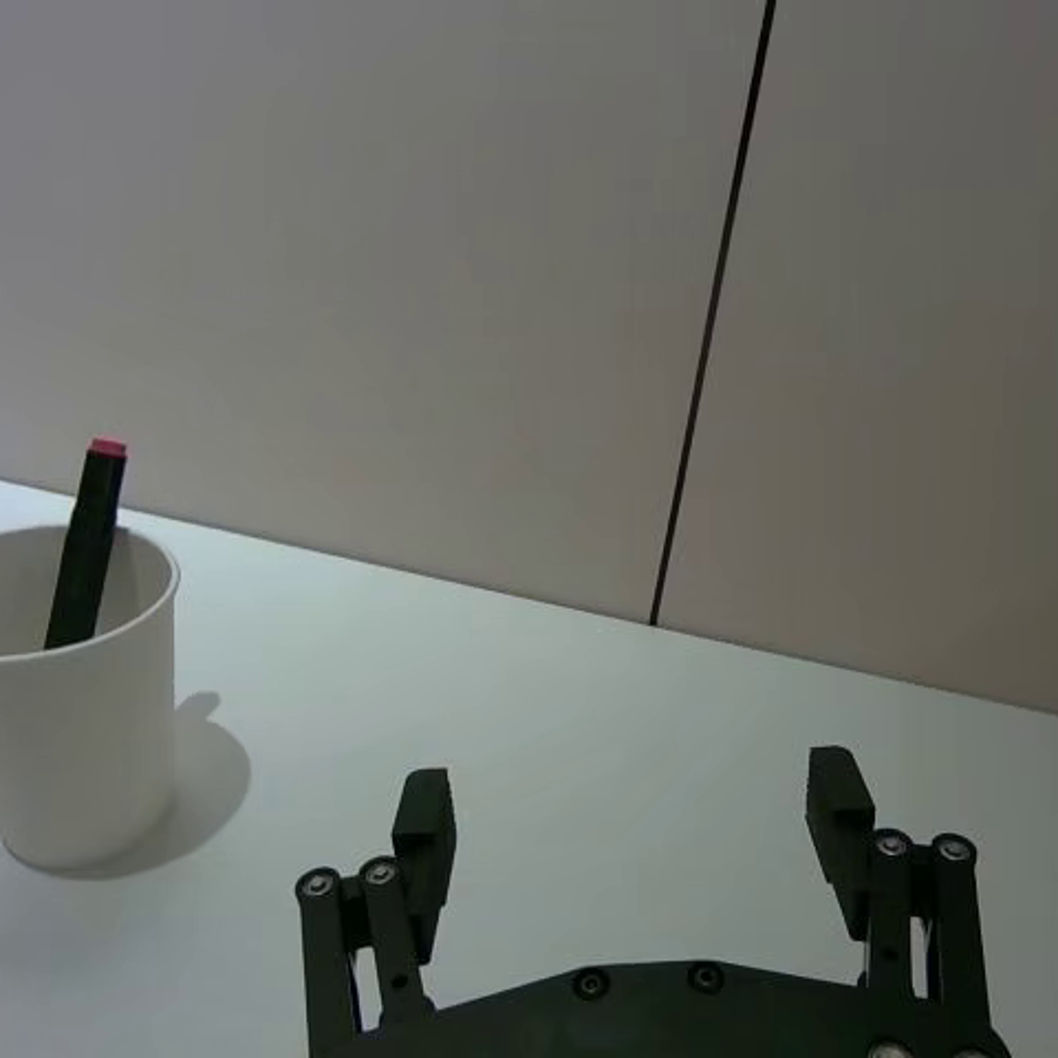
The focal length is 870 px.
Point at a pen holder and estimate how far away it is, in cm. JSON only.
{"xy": [58, 732], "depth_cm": 30.0}
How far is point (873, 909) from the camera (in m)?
0.144
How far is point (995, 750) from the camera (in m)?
0.479
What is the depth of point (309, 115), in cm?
42.9
